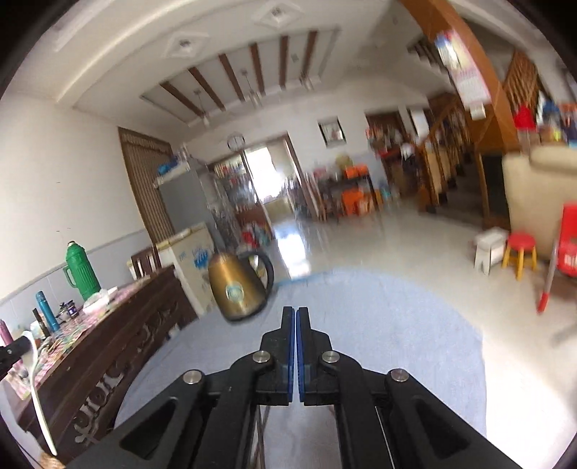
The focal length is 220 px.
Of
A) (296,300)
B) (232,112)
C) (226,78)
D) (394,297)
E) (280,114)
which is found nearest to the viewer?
(394,297)

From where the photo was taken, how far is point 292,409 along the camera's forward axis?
30.9 cm

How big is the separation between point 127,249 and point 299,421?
7.180 ft

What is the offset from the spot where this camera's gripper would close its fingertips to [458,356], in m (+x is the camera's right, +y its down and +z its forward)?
(0.279, 0.137, 0.135)

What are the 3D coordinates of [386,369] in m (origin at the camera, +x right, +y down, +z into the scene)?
(0.162, 0.199, 0.321)

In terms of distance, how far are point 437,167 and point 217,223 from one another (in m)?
3.111

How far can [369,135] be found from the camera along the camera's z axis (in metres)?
4.048

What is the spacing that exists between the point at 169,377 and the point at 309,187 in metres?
4.302

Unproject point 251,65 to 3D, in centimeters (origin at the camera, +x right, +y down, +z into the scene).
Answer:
(-55.2, -255.1, 215.1)

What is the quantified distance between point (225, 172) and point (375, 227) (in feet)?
10.255

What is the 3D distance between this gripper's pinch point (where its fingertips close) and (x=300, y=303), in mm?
521

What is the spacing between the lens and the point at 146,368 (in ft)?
1.712

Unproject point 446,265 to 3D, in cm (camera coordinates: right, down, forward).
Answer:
(123.3, 9.0, 146.0)

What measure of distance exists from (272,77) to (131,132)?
89.75 inches

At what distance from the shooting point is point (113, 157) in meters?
1.673

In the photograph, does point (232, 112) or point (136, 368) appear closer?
point (136, 368)

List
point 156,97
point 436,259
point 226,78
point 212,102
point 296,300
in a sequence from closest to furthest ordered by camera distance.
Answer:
point 296,300, point 436,259, point 156,97, point 226,78, point 212,102

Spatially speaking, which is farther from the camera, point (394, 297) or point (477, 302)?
point (477, 302)

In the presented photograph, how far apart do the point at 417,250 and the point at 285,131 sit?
11.513ft

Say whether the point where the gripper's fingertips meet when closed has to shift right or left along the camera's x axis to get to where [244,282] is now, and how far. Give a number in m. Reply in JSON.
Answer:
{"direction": "left", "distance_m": 0.140}

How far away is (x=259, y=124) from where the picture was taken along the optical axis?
12.866 feet

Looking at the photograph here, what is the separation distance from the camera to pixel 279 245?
3703 millimetres

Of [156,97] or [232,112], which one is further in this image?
[232,112]

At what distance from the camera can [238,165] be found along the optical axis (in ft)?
13.795

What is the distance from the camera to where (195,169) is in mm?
2594

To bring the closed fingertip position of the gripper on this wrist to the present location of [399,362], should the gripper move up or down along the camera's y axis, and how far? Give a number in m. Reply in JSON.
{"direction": "down", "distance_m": 0.153}

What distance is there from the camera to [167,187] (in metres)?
2.563
